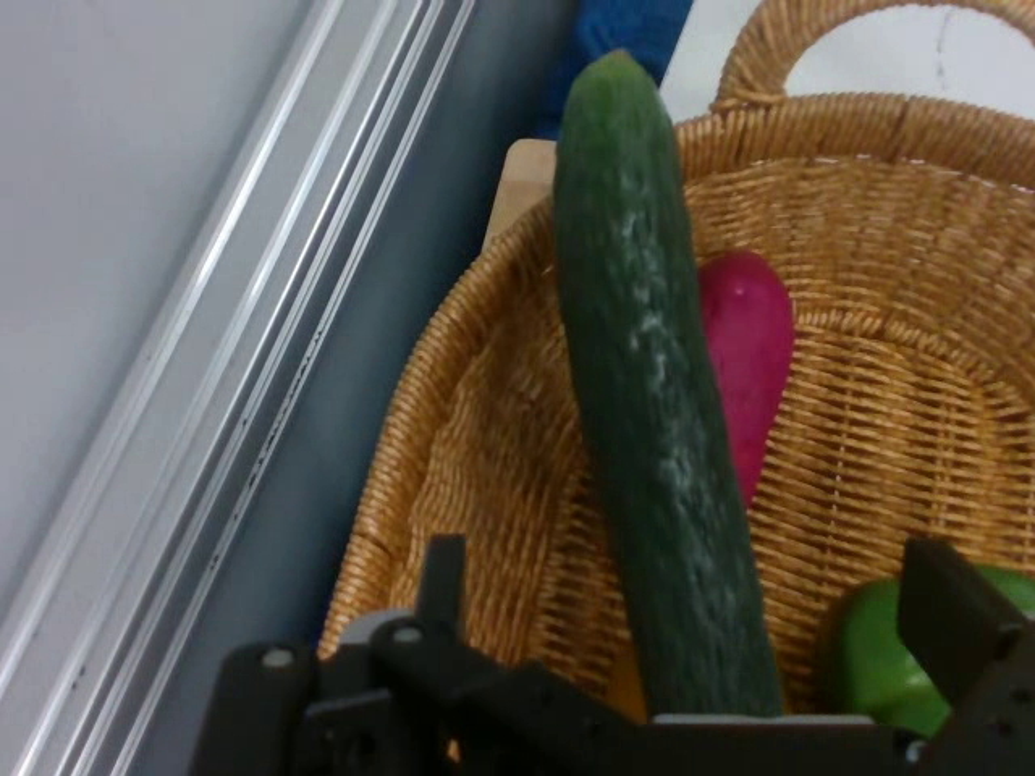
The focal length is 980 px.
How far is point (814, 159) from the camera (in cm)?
31.5
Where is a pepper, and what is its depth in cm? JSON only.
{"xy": [867, 671], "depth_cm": 24.1}
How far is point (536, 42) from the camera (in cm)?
70.4
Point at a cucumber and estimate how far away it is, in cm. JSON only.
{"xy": [626, 267], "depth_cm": 25.6}
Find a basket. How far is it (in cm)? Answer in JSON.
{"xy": [890, 206], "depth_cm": 32.4}
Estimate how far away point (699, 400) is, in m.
0.251
